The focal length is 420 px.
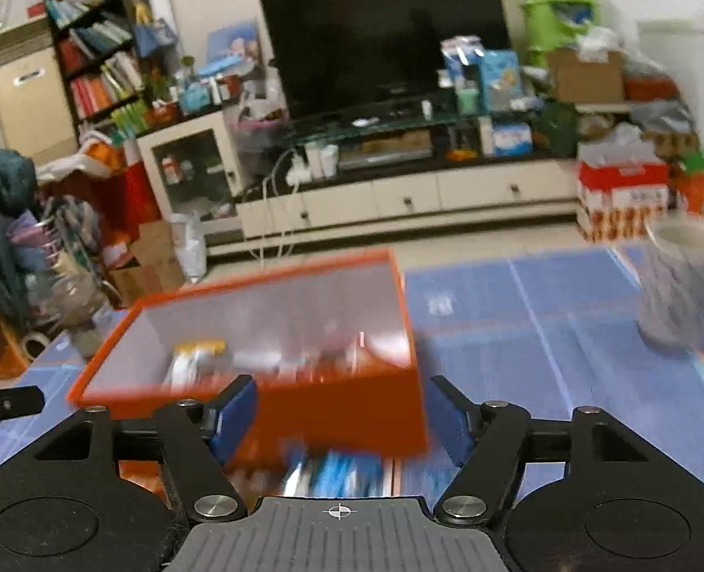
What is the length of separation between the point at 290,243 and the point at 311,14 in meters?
0.991

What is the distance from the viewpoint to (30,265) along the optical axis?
121.5 centimetres

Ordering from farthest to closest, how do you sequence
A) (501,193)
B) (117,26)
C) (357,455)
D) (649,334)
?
(117,26), (501,193), (649,334), (357,455)

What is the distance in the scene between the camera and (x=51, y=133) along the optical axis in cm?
185.5

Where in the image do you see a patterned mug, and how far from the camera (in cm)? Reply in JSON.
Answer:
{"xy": [687, 287], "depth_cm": 27.7}

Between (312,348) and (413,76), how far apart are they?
149.4 cm

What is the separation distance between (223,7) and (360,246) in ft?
4.922

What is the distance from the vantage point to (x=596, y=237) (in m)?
1.307

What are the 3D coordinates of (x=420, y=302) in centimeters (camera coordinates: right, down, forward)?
(8.2, 2.0, 50.0)

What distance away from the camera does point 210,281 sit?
1696 millimetres

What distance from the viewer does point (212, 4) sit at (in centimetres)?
179.5

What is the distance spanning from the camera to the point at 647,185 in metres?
1.174

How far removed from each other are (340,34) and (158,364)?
1.605 m

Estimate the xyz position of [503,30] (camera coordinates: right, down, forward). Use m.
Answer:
(0.610, -1.019, 1.389)

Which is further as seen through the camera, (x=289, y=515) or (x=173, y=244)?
(x=173, y=244)

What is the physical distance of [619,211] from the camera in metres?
1.237

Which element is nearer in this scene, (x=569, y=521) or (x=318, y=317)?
(x=569, y=521)

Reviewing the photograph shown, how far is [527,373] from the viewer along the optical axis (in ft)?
1.167
